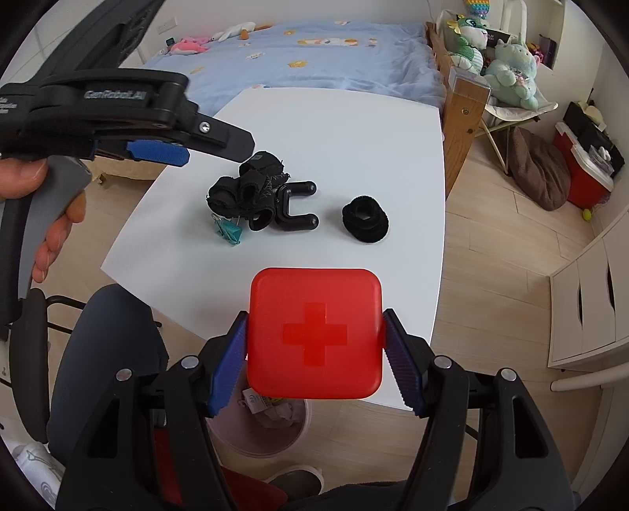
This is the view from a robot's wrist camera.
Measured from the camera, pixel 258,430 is 450 mm away.
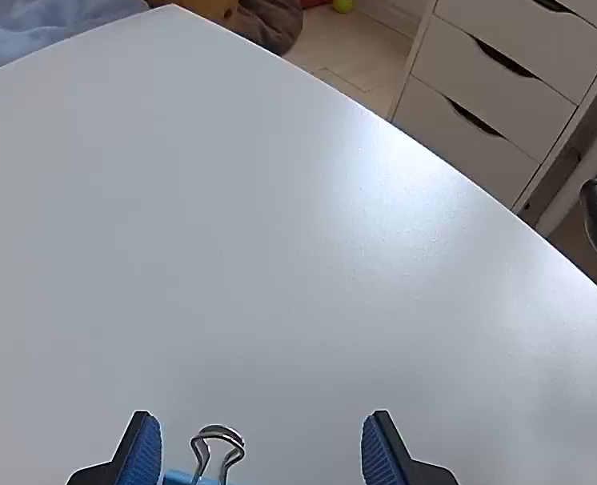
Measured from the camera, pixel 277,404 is 146 mm away.
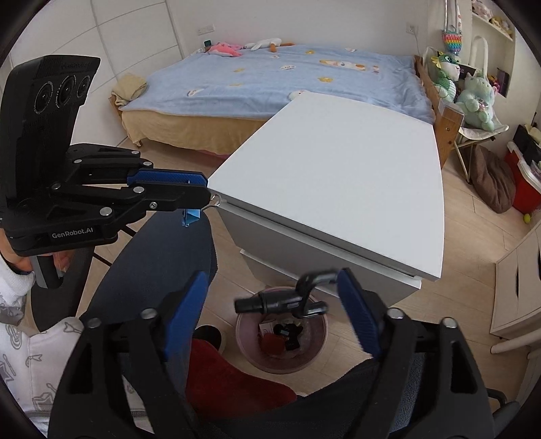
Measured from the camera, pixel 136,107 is 964 mm away.
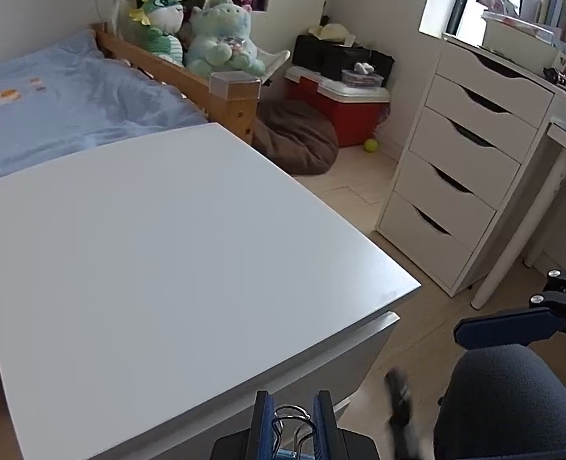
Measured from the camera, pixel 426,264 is 1133 mm away.
